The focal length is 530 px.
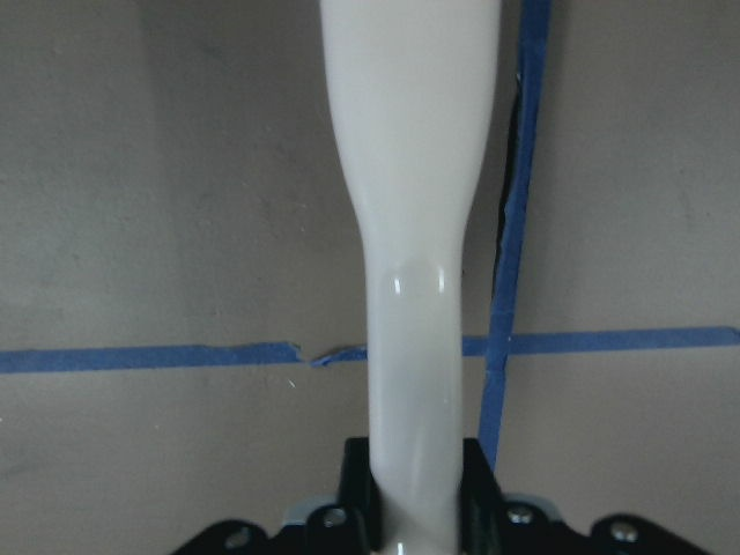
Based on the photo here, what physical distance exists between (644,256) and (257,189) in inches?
6.09

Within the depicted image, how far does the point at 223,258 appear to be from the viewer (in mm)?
201

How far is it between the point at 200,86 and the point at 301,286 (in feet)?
0.261

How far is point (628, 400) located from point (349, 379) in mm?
128

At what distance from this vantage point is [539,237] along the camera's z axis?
208 millimetres

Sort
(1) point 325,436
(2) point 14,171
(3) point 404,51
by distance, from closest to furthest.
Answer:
(3) point 404,51 < (2) point 14,171 < (1) point 325,436

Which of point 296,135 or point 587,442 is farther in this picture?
point 587,442

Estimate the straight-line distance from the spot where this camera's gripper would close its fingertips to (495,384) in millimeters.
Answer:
84

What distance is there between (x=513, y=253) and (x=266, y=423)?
0.126 m

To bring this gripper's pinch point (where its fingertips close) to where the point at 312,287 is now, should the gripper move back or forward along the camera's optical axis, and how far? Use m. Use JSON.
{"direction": "forward", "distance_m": 0.049}

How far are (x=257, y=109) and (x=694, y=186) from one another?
16.7 cm

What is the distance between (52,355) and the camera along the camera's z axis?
0.210 meters

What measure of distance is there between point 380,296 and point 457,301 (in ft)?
0.055

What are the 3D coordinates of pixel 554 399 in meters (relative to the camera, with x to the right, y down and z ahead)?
(0.079, 0.056, 0.239)

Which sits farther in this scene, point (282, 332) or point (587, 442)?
point (587, 442)

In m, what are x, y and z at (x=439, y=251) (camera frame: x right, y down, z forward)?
(0.013, -0.005, 0.113)

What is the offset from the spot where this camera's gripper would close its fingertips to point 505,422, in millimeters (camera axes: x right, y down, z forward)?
(47, 7, 81)

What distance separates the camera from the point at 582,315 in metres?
0.223

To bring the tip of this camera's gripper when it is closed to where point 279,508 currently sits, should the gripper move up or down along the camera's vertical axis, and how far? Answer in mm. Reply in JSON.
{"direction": "down", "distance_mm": 49}

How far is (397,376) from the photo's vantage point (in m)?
0.113

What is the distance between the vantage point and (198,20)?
17.0 centimetres

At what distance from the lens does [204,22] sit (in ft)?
0.559

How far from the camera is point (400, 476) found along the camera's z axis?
0.117 meters

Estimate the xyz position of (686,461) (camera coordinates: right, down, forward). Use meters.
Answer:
(0.151, 0.092, 0.260)

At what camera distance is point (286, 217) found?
197 millimetres

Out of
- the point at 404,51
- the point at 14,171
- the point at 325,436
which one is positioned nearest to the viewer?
the point at 404,51
